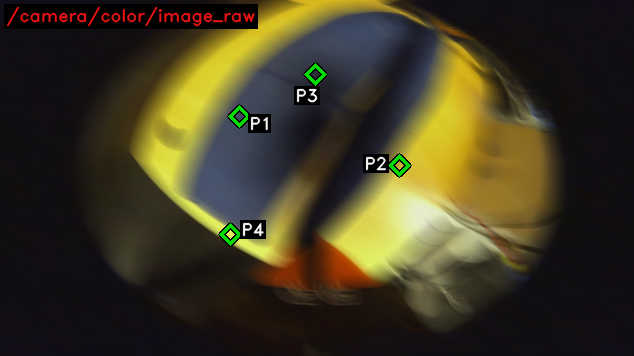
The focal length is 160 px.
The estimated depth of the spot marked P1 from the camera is 20.1 cm.
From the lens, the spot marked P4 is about 26.7 cm away.
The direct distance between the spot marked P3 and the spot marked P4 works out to 36.0 cm.
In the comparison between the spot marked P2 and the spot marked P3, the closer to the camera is the spot marked P3.
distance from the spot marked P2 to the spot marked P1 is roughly 26.4 cm
